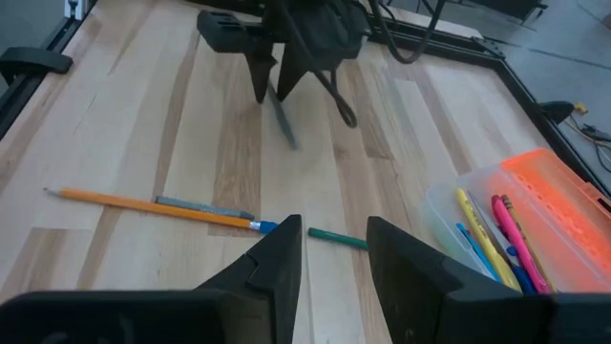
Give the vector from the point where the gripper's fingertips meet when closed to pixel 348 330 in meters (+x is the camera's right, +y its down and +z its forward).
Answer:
(0.025, 0.110, 0.145)

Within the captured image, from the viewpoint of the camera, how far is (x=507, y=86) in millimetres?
611

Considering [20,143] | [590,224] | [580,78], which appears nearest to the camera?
[20,143]

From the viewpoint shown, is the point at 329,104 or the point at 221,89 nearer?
the point at 221,89

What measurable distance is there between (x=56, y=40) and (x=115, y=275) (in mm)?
306

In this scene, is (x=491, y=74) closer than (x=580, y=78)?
Yes

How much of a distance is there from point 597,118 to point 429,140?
3276 mm

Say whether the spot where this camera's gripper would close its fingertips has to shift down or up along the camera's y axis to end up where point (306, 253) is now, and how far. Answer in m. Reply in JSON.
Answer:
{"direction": "down", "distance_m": 0.054}

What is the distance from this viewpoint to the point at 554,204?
1.392 ft

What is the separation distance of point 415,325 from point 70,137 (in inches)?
13.42

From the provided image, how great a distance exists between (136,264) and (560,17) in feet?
19.09

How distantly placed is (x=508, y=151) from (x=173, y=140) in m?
0.48

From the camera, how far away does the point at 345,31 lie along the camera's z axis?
0.965 ft

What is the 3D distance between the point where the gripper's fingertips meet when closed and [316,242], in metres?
0.19

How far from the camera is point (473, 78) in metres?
0.59

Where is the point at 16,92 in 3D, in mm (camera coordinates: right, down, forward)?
(-288, -82, 306)

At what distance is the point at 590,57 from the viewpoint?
354.8cm

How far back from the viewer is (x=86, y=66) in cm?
35.0

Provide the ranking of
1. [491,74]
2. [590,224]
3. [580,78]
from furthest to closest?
[580,78], [491,74], [590,224]

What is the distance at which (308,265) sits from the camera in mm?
279

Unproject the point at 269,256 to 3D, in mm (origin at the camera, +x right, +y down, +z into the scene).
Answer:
(-9, 19, 73)

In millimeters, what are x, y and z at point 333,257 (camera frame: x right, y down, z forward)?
(26, 78, 290)

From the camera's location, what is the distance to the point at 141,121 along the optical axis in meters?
0.32

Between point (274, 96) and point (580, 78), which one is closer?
point (274, 96)

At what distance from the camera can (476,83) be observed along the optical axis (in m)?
0.58

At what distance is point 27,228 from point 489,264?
0.42 m

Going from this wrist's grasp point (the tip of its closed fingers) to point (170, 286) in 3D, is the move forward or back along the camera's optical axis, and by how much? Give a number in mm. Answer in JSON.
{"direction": "forward", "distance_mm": 129}
